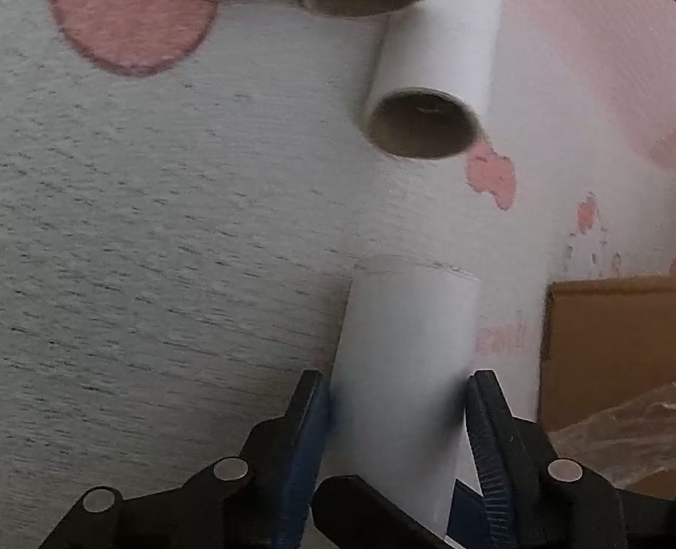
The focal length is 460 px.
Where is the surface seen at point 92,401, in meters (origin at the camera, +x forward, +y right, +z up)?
(0.095, -0.059, -0.030)

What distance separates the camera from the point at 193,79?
0.113 m

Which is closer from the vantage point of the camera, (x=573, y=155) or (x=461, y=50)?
(x=461, y=50)

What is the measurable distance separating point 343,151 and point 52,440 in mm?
126

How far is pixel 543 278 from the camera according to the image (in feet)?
0.930

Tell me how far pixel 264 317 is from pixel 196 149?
0.051 meters

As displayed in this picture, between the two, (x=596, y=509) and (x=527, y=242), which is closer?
(x=596, y=509)

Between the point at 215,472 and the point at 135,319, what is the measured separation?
0.044m

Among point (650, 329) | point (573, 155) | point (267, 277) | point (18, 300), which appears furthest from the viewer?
point (573, 155)

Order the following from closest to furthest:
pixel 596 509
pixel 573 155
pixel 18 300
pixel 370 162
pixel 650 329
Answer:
1. pixel 596 509
2. pixel 18 300
3. pixel 370 162
4. pixel 650 329
5. pixel 573 155

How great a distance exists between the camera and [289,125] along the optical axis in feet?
0.450

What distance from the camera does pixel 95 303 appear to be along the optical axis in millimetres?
97

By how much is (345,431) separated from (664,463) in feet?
0.736

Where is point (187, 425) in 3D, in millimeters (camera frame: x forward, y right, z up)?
(113, -41, -40)

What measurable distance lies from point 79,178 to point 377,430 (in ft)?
0.312

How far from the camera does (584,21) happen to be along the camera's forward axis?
33.1cm

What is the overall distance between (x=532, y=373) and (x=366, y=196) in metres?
0.185

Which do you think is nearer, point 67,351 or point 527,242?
point 67,351

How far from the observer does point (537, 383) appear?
280 millimetres

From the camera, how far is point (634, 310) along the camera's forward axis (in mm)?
243

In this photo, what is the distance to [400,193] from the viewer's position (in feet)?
0.581

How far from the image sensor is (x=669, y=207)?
46.8 cm

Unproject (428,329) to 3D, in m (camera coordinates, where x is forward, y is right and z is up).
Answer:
(0.116, 0.023, -0.014)
